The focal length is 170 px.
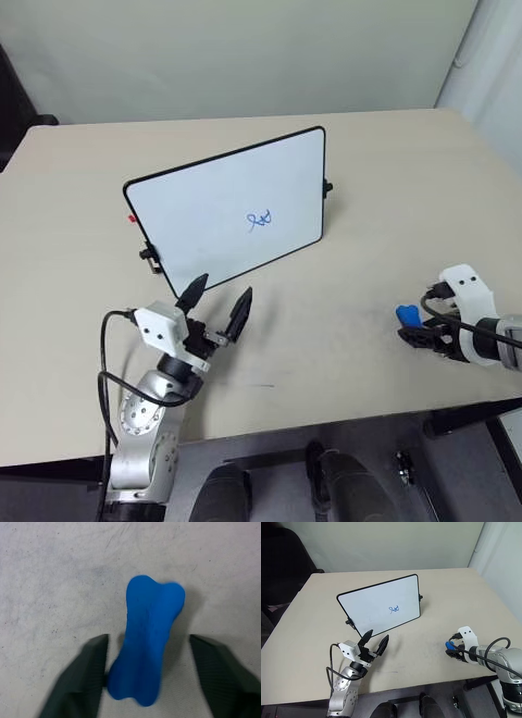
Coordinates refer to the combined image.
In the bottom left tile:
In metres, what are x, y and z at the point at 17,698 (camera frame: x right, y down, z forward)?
(-0.082, 0.057, 0.120)

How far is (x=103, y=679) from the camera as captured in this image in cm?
9.1

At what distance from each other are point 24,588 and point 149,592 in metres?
0.108

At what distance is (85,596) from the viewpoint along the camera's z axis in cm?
12.7

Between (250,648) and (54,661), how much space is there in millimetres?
130

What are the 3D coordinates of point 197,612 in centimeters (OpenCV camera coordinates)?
(4.3, -0.5, 10.8)

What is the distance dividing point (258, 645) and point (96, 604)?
0.355 feet

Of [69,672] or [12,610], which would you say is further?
[12,610]

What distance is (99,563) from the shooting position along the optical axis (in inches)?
5.14

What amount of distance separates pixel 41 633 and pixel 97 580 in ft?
0.191

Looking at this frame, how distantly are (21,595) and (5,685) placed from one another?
0.231 feet

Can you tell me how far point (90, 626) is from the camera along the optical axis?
0.122 metres

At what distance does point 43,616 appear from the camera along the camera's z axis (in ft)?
0.425

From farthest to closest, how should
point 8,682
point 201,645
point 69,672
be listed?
point 8,682
point 201,645
point 69,672

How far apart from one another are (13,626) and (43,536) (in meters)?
0.082

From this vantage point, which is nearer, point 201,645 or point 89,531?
point 201,645

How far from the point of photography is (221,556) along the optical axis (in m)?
0.113

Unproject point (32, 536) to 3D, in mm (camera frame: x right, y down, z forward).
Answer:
(-87, -74, 148)

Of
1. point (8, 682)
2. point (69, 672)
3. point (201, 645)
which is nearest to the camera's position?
point (69, 672)

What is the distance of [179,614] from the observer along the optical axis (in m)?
0.110

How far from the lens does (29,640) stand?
0.127m

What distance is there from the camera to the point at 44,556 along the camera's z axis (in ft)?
0.465

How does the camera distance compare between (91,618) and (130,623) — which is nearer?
(130,623)
